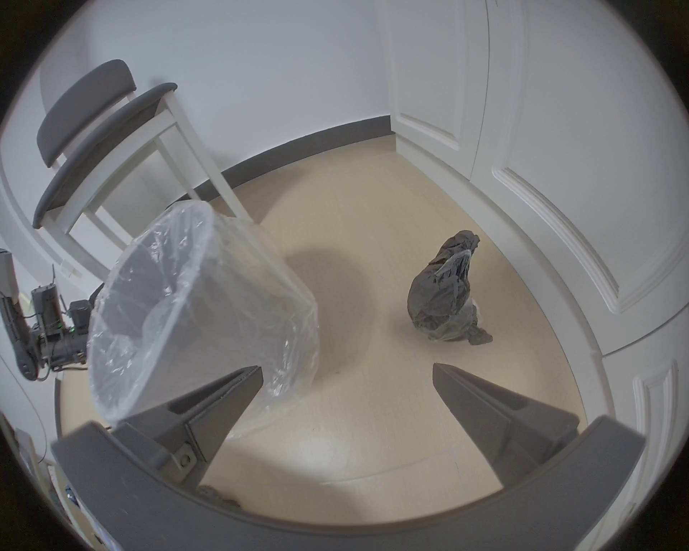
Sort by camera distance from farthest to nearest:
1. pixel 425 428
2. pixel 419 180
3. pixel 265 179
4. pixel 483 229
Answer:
pixel 265 179
pixel 419 180
pixel 483 229
pixel 425 428

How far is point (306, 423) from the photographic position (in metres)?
0.238

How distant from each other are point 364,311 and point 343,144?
0.759 meters

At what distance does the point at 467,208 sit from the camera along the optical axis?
1.251 feet

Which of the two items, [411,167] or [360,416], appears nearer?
[360,416]

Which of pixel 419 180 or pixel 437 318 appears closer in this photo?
pixel 437 318

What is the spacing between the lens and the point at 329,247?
41.4cm

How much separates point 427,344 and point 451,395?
0.217 metres

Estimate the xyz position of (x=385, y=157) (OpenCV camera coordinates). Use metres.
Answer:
(0.147, -0.438, 0.602)

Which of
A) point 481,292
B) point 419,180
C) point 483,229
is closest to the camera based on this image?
point 481,292

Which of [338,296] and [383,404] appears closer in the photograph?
[383,404]

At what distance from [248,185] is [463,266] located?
2.801ft

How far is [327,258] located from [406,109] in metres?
0.486

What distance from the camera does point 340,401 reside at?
0.819ft

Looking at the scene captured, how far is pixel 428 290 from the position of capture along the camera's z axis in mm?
163

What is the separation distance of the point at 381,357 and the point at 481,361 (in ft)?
0.526

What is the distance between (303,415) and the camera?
245 millimetres

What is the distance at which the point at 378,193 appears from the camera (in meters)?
0.490

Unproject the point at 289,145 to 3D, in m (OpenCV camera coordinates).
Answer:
(-0.232, -0.552, 0.665)

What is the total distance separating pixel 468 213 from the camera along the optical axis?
0.385m

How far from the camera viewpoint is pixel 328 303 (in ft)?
1.123

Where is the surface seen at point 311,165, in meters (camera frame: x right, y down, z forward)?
(-0.135, -0.444, 0.671)

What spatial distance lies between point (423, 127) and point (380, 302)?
0.458 m
